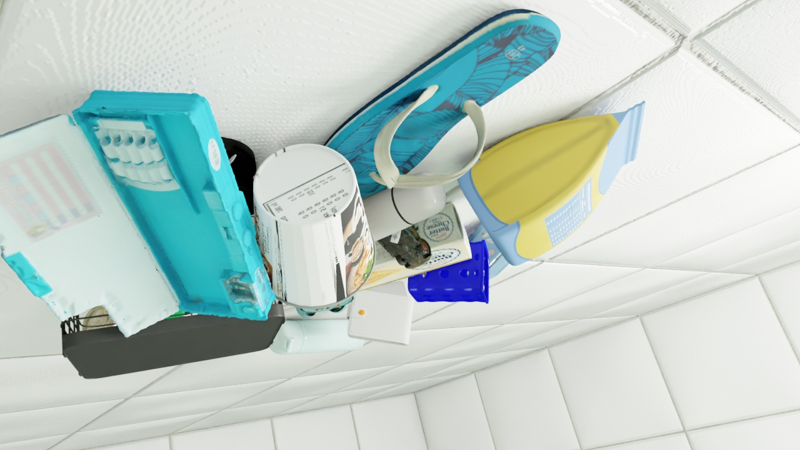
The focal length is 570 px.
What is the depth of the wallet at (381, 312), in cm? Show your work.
Opposite edges: (348, 312), (413, 312)
Real size ≈ 11.9 cm
Size in the image = 413 − 348 = 65 px
Distance from the camera = focal length × real size ÷ size in the image = 570 × 11.9 ÷ 65 = 104.4 cm
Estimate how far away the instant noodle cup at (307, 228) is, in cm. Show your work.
Opposite edges: (289, 146), (332, 309)
Real size ≈ 15.7 cm
Size in the image = √((332 − 289)² + (309 − 146)²) = 169 px
Distance from the camera = focal length × real size ÷ size in the image = 570 × 15.7 ÷ 169 = 53.0 cm
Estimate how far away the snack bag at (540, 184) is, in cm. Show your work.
Opposite edges: (472, 208), (644, 104)
Real size ≈ 23.3 cm
Size in the image = √((644 − 472)² + (208 − 104)²) = 201 px
Distance from the camera = focal length × real size ÷ size in the image = 570 × 23.3 ÷ 201 = 66.1 cm
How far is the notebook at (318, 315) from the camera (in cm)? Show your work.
Opposite edges: (284, 312), (347, 312)
Real size ≈ 12.5 cm
Size in the image = 347 − 284 = 63 px
Distance from the camera = focal length × real size ÷ size in the image = 570 × 12.5 ÷ 63 = 113.1 cm
